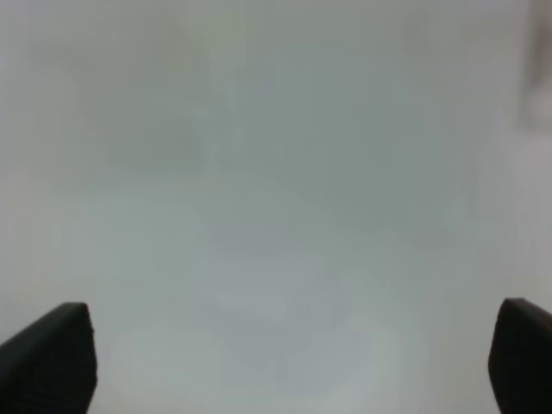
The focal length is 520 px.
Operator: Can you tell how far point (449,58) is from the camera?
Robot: 21.0 cm.
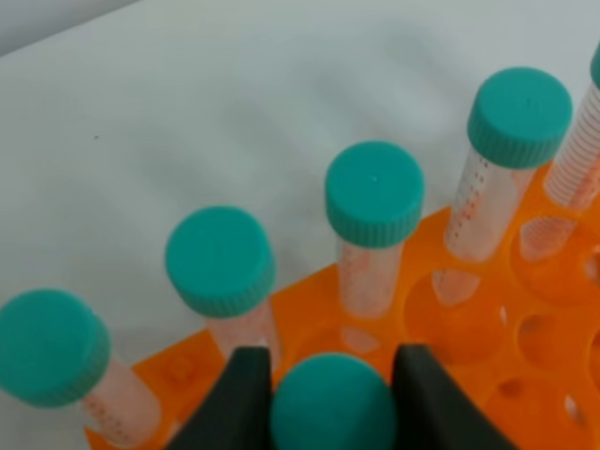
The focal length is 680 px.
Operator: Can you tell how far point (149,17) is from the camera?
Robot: 34.1 cm.
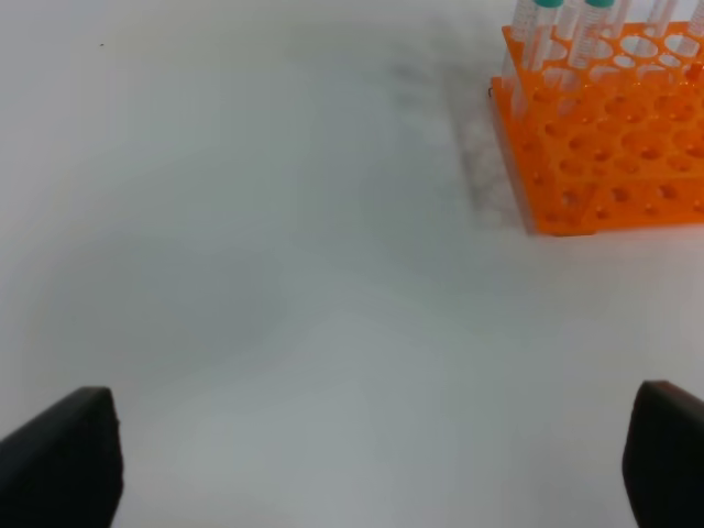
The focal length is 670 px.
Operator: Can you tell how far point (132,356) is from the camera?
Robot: 38.1 cm.
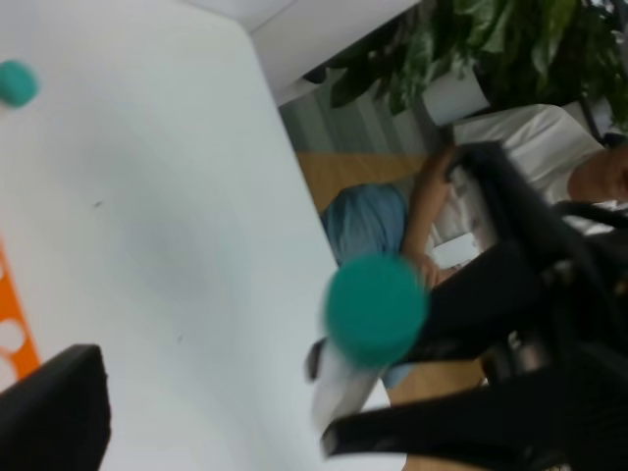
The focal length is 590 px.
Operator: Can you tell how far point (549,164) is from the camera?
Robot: 144.8 cm.
